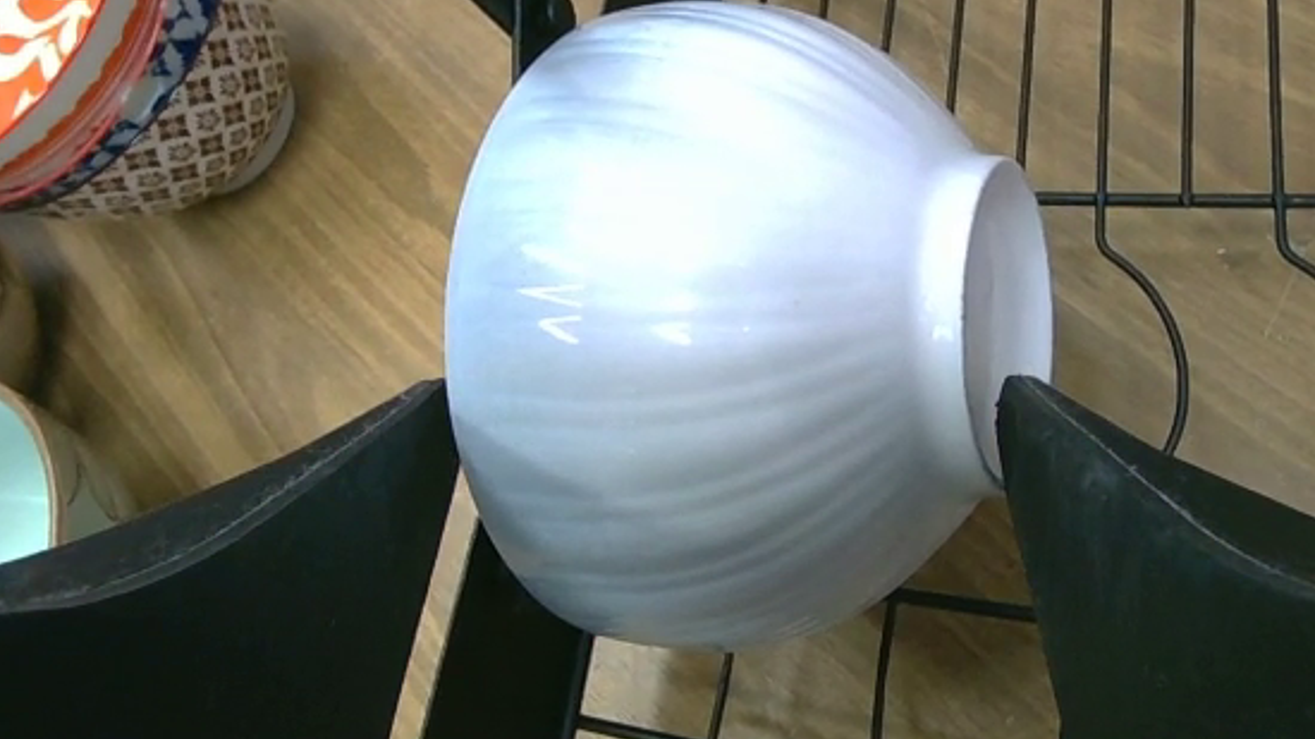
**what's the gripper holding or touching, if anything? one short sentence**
It has a glossy white bowl on its side between its jaws.

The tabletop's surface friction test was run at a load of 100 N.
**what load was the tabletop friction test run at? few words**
100 N

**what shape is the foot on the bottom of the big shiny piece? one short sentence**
It's a round ring.

**gripper aperture needed for the object @ x=708, y=324, in inches?**
3.8 inches

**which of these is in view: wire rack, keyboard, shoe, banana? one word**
Rack

